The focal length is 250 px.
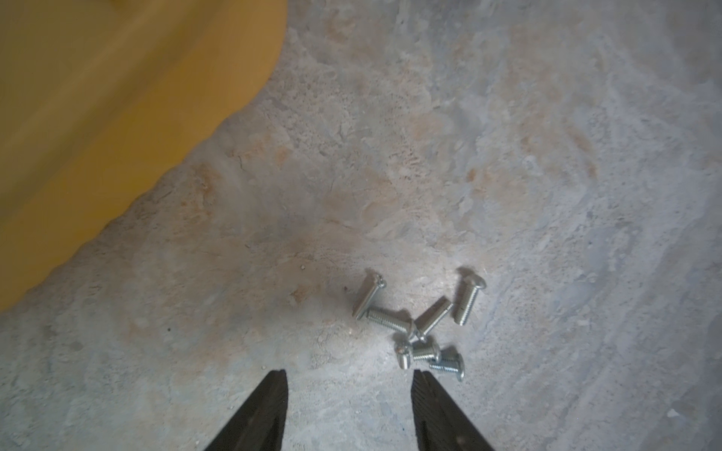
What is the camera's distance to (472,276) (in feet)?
0.369

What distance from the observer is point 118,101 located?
9.4 cm

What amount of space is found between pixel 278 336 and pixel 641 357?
180 mm

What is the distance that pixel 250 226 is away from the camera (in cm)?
10.8

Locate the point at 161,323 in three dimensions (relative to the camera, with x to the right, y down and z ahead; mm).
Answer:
(-87, 37, 115)

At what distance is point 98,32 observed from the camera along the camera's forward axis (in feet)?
0.292

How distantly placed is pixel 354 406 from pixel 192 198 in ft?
0.385

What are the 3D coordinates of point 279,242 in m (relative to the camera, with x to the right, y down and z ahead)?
(-0.031, 0.003, 0.110)

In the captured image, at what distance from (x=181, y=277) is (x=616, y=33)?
20.0cm

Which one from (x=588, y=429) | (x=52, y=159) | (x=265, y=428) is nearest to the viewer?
(x=265, y=428)

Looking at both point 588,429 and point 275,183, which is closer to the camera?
point 275,183

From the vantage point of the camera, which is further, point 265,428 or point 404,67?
point 404,67

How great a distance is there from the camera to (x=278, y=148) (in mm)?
102

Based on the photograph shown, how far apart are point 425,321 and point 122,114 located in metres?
0.147

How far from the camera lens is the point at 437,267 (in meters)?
0.114

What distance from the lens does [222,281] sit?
0.368 ft

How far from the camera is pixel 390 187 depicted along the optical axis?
0.350 feet

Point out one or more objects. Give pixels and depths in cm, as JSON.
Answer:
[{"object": "counter", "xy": [507, 156], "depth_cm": 10.6}]
